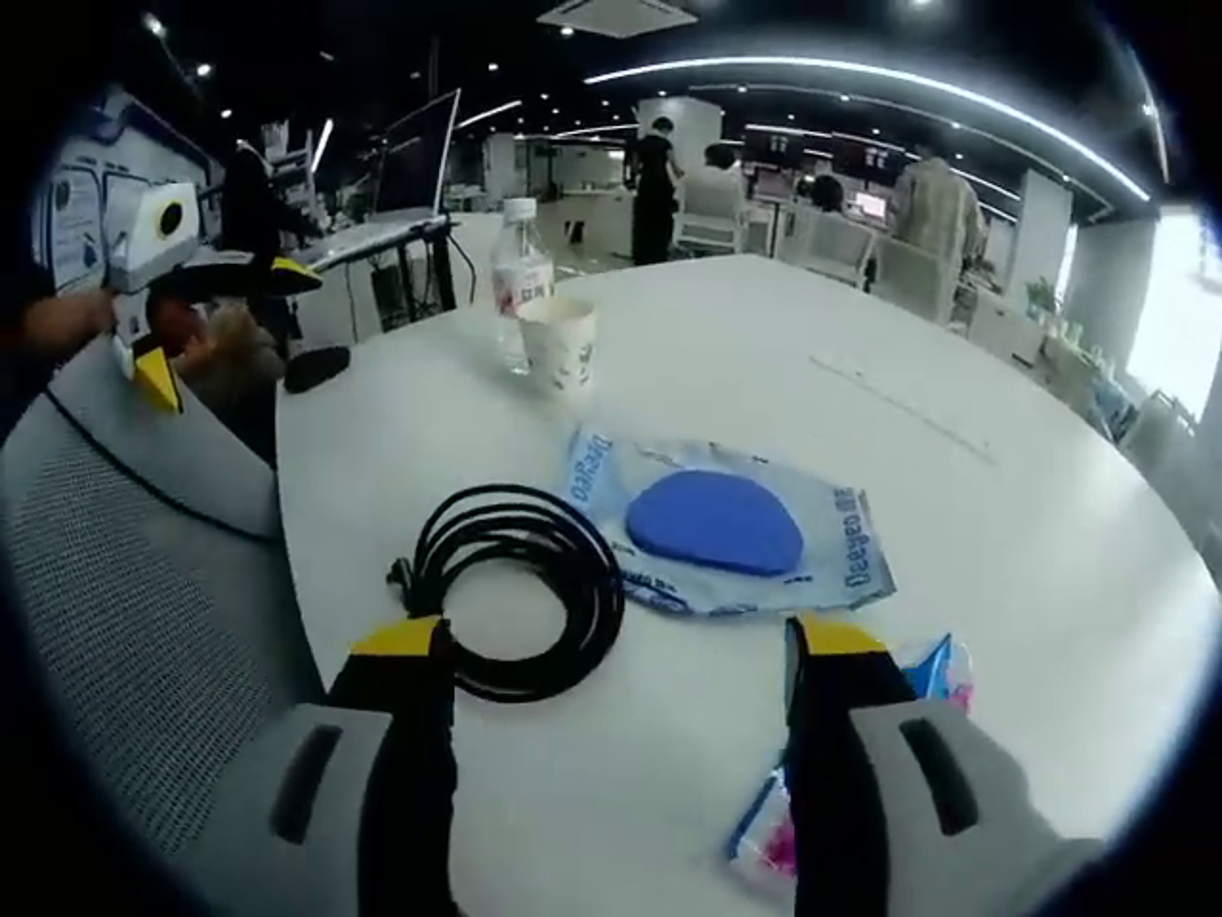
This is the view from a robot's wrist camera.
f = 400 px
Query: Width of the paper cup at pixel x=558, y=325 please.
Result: 6.0cm
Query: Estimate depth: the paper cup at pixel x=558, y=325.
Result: 31.6cm
